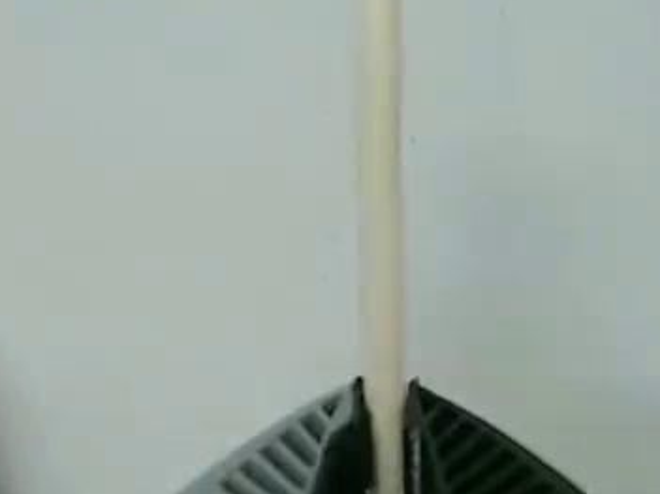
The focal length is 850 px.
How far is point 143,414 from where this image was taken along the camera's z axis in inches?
14.98

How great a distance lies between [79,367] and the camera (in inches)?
14.44

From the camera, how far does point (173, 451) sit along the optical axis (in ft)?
1.289

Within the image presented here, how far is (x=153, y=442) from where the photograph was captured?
0.390m

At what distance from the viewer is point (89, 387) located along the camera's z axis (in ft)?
1.223

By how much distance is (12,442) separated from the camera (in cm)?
39.1

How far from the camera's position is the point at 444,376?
0.371 m
